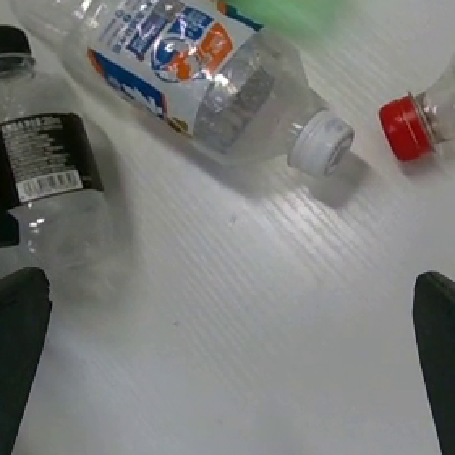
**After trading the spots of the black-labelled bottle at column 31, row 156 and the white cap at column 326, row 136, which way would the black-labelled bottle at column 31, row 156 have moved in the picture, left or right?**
Right

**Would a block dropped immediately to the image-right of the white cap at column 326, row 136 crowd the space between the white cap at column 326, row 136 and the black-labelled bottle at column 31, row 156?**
No

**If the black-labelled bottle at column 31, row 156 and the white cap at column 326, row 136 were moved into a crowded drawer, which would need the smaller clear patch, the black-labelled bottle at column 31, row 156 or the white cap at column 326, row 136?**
The white cap

